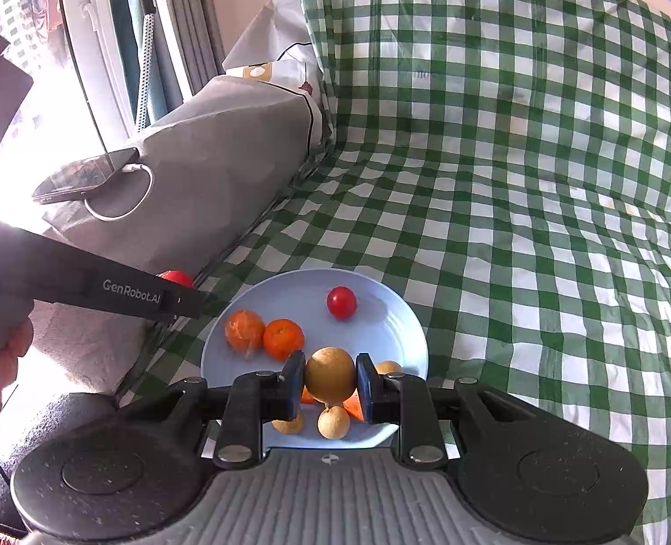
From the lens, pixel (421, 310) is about 0.328 metres away.
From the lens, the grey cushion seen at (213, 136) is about 0.358 metres away.
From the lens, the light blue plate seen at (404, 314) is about 0.296 metres away.
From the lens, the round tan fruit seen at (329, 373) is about 0.116 metres away.
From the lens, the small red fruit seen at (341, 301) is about 0.312 metres away.
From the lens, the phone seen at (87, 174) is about 0.269 metres away.
